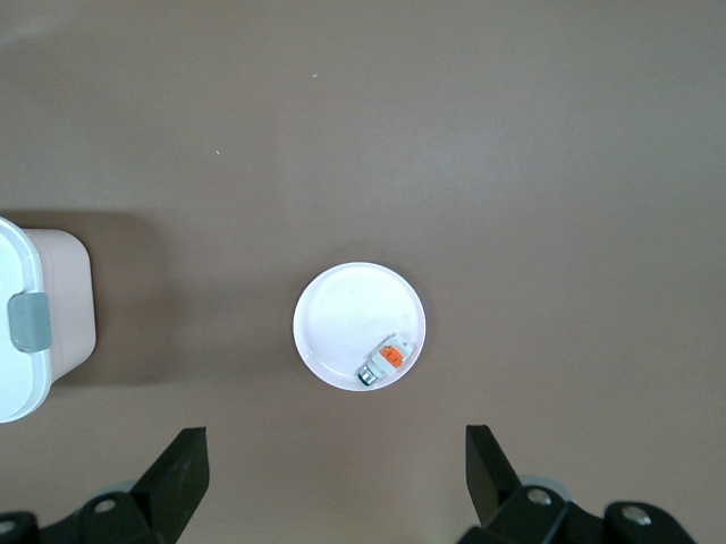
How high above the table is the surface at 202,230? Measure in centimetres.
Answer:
0.0
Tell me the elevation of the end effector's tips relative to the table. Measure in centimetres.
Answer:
46.0
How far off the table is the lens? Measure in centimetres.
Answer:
61.4
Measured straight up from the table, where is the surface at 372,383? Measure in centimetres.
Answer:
2.1
